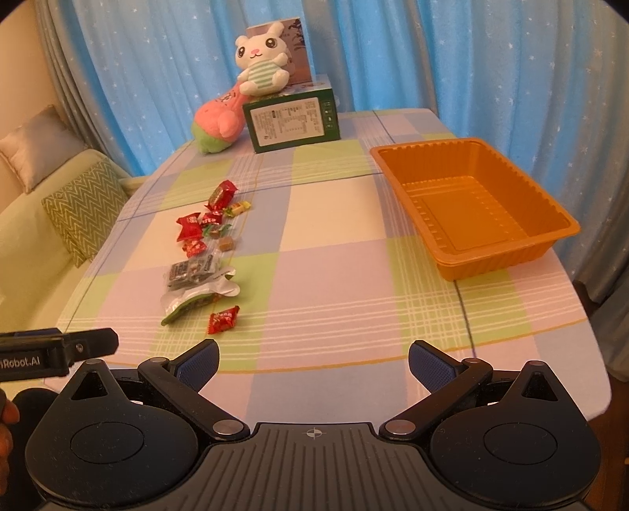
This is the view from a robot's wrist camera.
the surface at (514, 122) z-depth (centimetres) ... 67.8
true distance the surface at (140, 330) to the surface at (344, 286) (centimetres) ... 27.8
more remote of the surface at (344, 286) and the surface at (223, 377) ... surface at (344, 286)
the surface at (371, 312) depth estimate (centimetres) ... 31.1
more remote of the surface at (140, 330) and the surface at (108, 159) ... surface at (108, 159)
